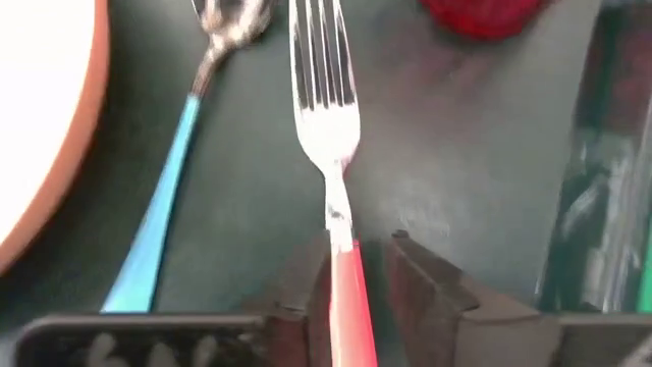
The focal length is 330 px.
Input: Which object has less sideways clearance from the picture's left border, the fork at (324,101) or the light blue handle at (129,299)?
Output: The light blue handle
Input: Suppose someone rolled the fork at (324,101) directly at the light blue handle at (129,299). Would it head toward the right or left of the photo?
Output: Left
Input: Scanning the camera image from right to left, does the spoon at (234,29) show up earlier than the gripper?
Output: No
